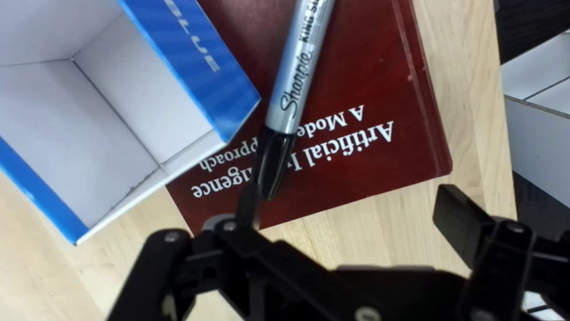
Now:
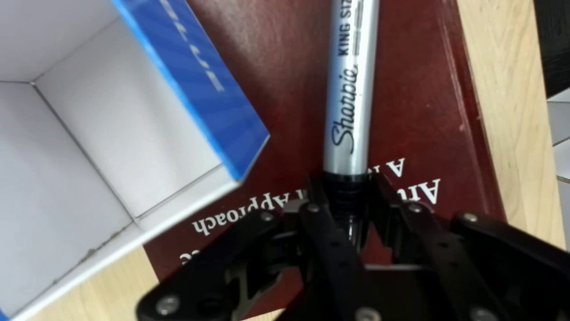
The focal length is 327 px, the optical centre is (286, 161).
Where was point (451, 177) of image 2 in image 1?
[402, 119]
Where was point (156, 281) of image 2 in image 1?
[177, 210]
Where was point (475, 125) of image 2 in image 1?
[421, 74]
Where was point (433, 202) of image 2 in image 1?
[388, 140]
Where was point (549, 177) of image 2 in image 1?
[499, 116]
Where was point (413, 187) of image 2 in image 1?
[371, 128]
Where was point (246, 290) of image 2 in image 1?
on the gripper
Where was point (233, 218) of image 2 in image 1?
[229, 158]
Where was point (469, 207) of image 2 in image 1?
[417, 144]
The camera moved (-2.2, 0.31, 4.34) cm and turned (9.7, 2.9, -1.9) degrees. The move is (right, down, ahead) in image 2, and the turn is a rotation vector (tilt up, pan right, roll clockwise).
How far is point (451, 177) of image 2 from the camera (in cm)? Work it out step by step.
In image 1: (402, 119)
Lens distortion: small
Without the rotation = (402, 119) rotated by (-9.7, -2.9, 1.9) degrees = (383, 178)
Shift in x = 383 - 451 = -68 px
Pixels from centre = 383 - 286 = 97 px
Depth = (focal length · move right - pixels from centre · move ahead) / shift = (327 · (-2.2) - 97 · 4.34) / (-68) = (-719.4 - 420.98) / (-68) = -1140.38 / (-68) = 16.8 cm
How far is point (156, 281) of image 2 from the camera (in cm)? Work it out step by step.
In image 1: (177, 210)
Lens distortion: small
Without the rotation = (177, 210) rotated by (-9.7, -2.9, 1.9) degrees = (151, 266)
Shift in y = 266 - 281 = -15 px
Pixels from centre = 266 - 161 = 105 px
Depth = (focal length · move down - pixels from centre · move ahead) / shift = (327 · 0.31 - 105 · 4.34) / (-15) = (101.37 - 455.7) / (-15) = -354.33 / (-15) = 23.6 cm
